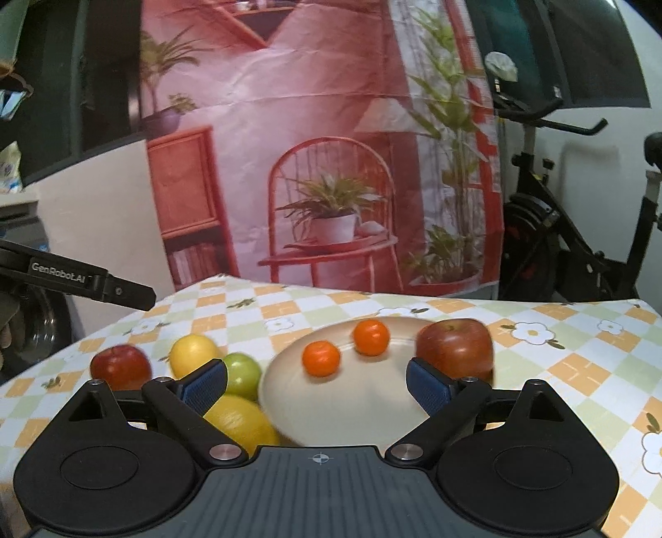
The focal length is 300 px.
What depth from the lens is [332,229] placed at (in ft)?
3.120

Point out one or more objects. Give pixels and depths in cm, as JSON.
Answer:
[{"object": "green apple", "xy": [242, 375], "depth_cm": 24.9}, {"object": "oranges", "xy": [321, 358], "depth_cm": 27.7}, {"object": "lemon", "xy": [193, 354], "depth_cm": 26.8}, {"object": "red apple", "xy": [120, 366], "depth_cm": 25.1}, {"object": "big apple", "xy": [455, 348], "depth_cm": 20.5}, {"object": "printed pink backdrop", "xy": [323, 157], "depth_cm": 87.6}]

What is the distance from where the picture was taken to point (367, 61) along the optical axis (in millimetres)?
800

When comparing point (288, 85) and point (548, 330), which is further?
point (288, 85)

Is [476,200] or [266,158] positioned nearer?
[266,158]

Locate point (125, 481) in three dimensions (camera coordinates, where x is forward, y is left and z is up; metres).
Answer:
(0.041, 0.036, -0.036)

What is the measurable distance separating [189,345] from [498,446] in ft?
0.903

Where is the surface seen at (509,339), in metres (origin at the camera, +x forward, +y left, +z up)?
(0.293, -0.214, -0.056)

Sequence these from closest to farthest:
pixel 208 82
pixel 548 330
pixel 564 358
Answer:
pixel 564 358 < pixel 548 330 < pixel 208 82

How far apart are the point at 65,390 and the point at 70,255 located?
1.071 metres

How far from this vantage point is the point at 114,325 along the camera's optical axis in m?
0.485

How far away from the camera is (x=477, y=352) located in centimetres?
19.9

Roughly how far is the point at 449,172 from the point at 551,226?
0.454 m

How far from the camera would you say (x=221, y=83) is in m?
0.734

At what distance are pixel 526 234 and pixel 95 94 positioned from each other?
205.7cm

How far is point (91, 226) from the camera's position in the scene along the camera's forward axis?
1.019 metres

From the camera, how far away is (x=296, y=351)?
0.995ft

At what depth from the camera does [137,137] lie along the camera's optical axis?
3.247 feet
